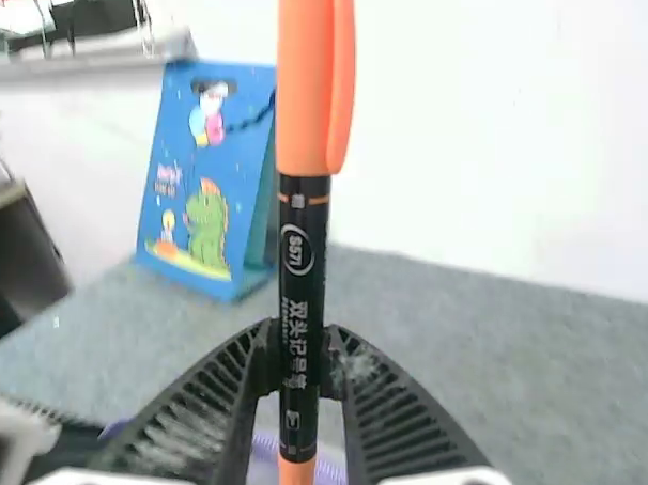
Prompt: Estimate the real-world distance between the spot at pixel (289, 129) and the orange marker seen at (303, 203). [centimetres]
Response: 1.6 centimetres

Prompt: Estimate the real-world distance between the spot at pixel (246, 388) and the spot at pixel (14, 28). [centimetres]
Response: 87.5 centimetres

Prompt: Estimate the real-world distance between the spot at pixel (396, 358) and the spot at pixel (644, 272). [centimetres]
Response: 23.5 centimetres

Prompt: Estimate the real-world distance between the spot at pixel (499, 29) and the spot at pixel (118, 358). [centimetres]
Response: 48.2 centimetres

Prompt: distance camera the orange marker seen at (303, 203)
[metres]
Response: 0.106 metres

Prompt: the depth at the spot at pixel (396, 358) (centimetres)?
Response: 43.5 centimetres

